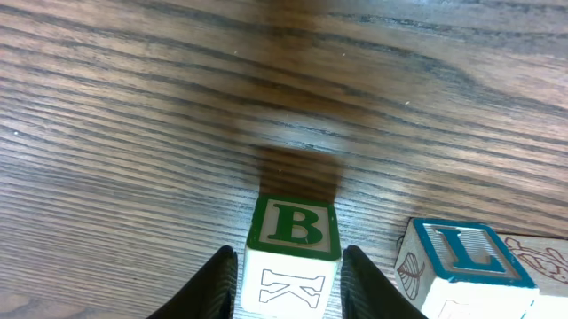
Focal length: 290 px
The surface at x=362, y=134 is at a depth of 98mm.
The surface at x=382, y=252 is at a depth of 121mm.
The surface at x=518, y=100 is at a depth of 88mm.
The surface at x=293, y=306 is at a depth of 89mm.
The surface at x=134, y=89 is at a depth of 98mm.
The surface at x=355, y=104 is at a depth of 93mm.
